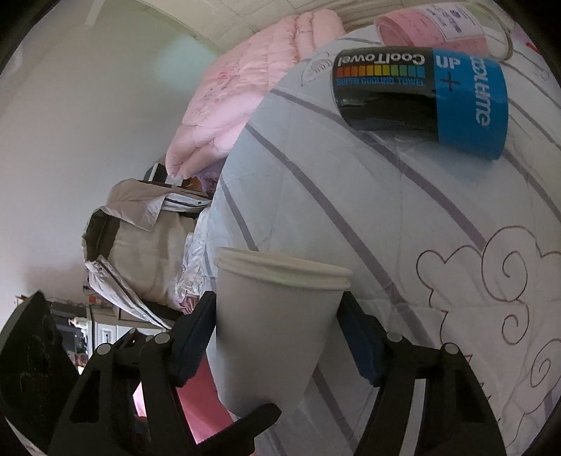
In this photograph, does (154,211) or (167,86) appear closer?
(154,211)

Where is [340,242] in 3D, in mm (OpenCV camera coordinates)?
(41, 1, 134)

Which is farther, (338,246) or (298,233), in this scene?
(298,233)

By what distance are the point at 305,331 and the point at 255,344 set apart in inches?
0.85

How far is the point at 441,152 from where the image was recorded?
10.2 cm

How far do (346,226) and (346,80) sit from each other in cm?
9.3

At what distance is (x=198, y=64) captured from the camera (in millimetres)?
1943

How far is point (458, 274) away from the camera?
0.276 ft

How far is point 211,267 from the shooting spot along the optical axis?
21.0 centimetres

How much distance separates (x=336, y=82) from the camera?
102 millimetres

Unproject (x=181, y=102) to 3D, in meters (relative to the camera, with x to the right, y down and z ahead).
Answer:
(-1.106, -1.610, 1.982)

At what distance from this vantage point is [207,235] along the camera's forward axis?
232 millimetres

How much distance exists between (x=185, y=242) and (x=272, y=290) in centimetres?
73.9

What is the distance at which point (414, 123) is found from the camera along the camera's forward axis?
3.50 inches

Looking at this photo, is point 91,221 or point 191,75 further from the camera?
point 191,75

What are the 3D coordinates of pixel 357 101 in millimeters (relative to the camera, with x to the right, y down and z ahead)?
(48, -82, 102)

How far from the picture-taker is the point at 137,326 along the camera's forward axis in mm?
1506

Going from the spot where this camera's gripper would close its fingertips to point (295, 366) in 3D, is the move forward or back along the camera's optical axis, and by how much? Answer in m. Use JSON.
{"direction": "back", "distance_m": 0.043}

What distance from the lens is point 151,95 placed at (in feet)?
5.543

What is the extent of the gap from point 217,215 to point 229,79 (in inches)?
35.99

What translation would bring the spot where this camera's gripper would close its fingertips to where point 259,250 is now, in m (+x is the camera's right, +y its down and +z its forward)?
(-0.015, -0.028, 0.046)

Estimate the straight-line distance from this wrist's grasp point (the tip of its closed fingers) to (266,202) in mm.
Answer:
90

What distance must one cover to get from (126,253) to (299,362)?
76.6 cm

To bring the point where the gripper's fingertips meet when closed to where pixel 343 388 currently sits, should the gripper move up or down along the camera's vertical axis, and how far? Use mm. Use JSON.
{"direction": "down", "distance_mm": 53}

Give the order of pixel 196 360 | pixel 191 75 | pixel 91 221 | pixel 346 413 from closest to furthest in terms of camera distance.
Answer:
1. pixel 196 360
2. pixel 346 413
3. pixel 91 221
4. pixel 191 75

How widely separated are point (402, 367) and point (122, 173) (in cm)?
247.7

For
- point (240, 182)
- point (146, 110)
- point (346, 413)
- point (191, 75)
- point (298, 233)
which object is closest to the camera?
point (346, 413)
